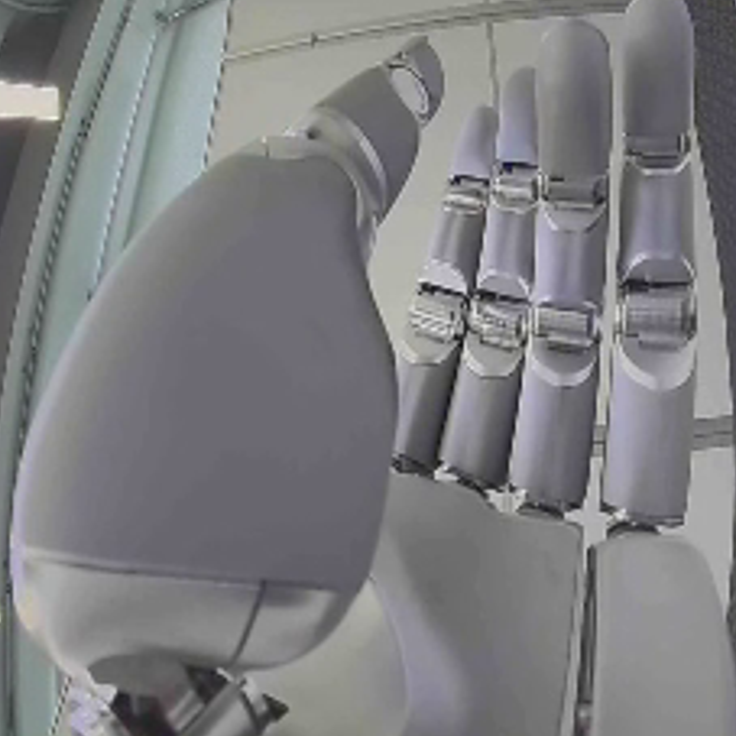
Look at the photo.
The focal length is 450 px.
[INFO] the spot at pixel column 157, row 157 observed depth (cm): 168.4
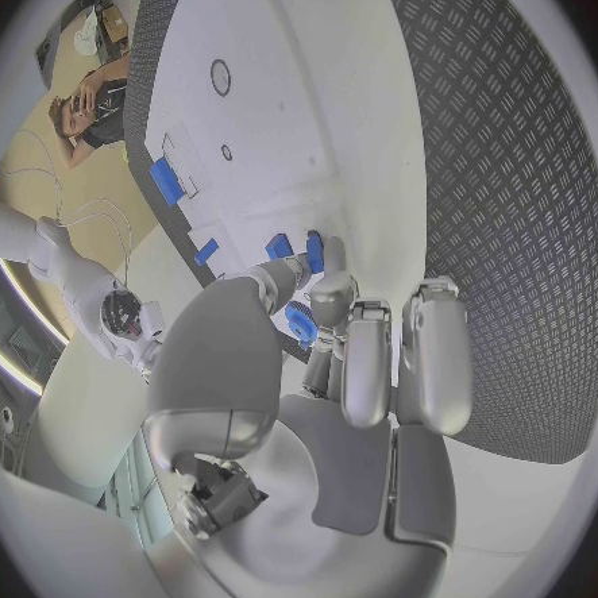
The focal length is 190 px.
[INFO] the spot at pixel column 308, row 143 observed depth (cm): 8.9
